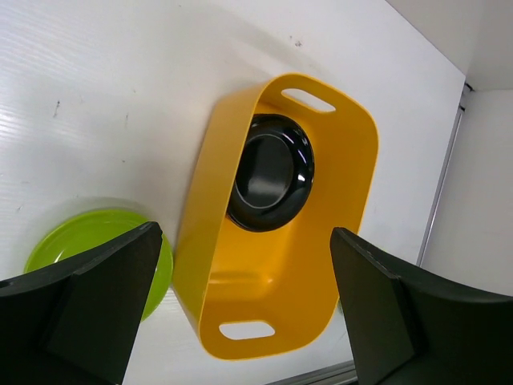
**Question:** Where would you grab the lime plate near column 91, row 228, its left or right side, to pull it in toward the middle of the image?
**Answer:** Right.

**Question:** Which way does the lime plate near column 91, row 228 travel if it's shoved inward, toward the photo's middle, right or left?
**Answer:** Right.

